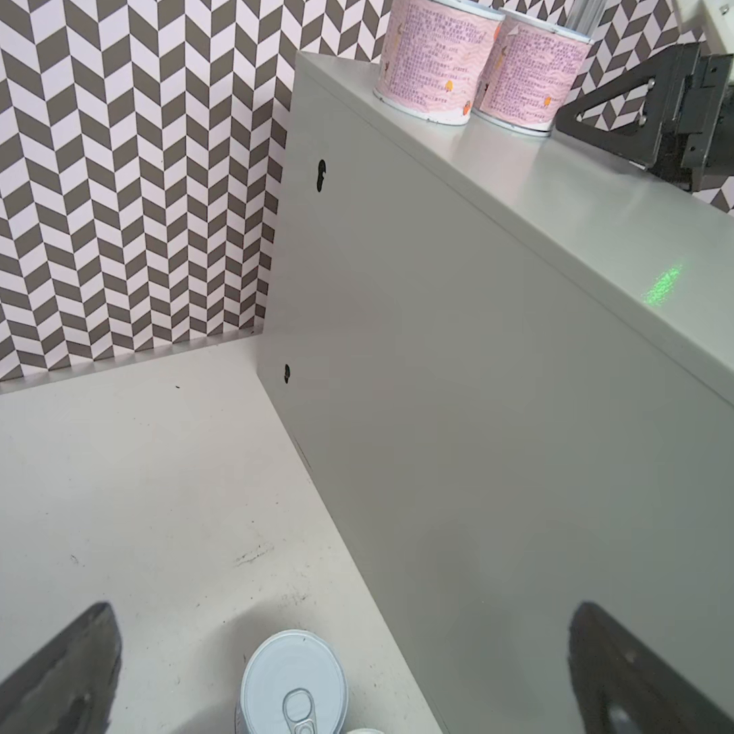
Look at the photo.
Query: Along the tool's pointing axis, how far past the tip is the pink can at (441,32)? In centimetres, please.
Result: Approximately 28.0 cm.
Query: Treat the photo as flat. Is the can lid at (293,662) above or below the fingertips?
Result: In the photo, the can lid at (293,662) is below the fingertips.
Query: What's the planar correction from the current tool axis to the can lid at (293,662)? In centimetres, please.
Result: Aligning the claw with the can lid at (293,662) in the gripper's frame takes 2.8 cm to the left and 23.6 cm down.
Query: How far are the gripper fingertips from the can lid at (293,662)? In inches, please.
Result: Roughly 10.8 in.
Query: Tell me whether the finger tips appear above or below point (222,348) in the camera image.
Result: In the camera image, the finger tips are below point (222,348).
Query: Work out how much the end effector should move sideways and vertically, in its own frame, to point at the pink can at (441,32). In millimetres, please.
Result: It's 72 mm to the right and 137 mm up in the gripper's frame.
